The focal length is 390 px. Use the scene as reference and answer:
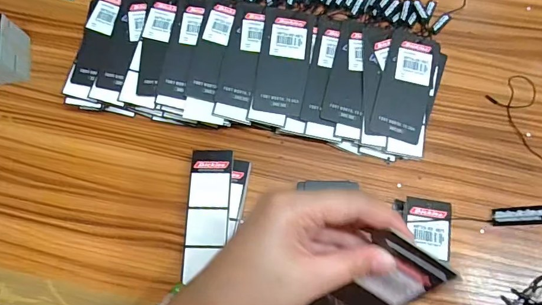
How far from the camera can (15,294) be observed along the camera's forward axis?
13.63 inches

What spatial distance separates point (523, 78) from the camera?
1.282 ft

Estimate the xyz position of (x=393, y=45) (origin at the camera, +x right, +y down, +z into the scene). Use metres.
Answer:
(0.120, -0.104, 0.383)

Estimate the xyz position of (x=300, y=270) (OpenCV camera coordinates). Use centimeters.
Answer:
(1.6, 6.2, 20.6)

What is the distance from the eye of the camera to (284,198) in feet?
0.674

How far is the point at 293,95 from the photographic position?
374mm

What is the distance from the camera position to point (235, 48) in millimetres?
383

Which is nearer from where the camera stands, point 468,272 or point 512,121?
point 468,272

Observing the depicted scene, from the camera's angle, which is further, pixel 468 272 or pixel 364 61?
pixel 364 61

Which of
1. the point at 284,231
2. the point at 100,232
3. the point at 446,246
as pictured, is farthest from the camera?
the point at 100,232

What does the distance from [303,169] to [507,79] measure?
0.738 ft

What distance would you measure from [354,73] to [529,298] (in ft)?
0.812

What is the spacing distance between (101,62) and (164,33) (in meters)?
0.067

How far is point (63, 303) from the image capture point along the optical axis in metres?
0.342

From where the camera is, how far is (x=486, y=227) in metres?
0.346

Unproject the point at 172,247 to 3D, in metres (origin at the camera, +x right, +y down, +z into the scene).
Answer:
(-0.088, 0.085, 0.351)

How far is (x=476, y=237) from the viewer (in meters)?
0.345

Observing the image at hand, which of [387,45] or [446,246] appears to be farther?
[387,45]

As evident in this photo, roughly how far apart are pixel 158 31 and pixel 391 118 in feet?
0.796

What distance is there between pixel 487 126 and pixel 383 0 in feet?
0.555

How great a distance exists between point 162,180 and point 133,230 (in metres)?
0.052

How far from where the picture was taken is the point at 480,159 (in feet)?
1.201

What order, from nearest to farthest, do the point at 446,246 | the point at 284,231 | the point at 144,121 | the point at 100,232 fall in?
the point at 284,231 → the point at 446,246 → the point at 100,232 → the point at 144,121
